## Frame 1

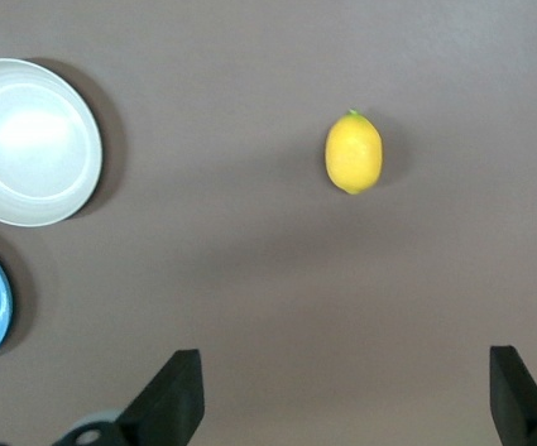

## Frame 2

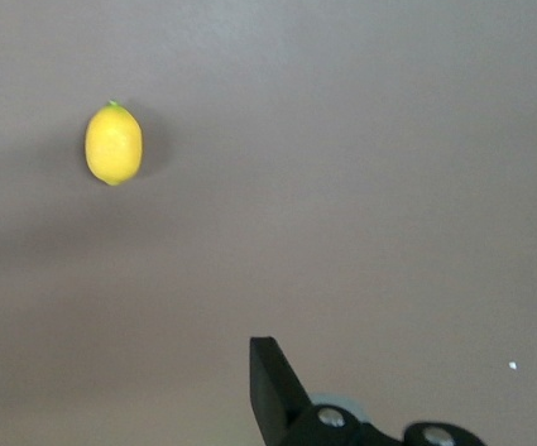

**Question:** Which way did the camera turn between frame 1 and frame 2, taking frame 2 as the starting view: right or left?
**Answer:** Left

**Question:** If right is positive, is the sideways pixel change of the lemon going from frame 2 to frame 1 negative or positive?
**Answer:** Positive

